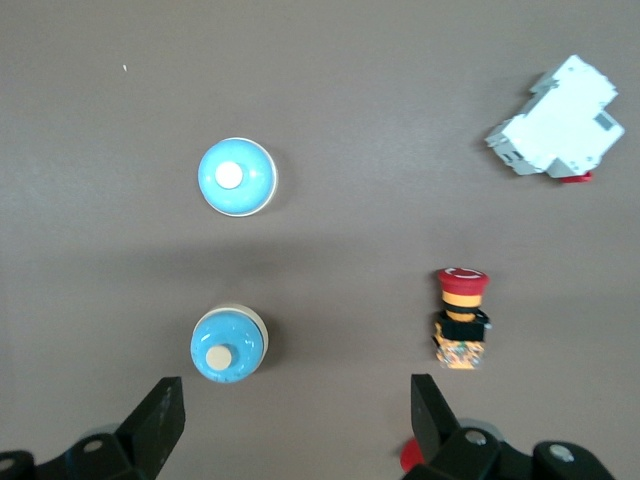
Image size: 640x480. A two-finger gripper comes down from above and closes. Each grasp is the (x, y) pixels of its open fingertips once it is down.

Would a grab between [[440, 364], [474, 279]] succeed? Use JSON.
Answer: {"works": false, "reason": "finger_hits_object"}

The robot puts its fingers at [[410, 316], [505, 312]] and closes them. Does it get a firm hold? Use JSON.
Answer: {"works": true}

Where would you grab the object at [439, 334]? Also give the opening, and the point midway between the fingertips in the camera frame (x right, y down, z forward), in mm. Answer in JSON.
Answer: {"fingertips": [[421, 313], [494, 317]], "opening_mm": 61, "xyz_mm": [113, 62, 322]}

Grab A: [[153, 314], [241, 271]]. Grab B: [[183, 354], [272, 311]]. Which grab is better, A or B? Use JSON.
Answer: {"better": "B", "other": "misses"}

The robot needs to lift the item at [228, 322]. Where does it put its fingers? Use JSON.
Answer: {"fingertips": [[191, 310], [270, 368]]}

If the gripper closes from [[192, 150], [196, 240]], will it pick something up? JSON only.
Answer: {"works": false, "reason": "slips"}

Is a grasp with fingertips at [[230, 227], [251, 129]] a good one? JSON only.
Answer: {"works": true}

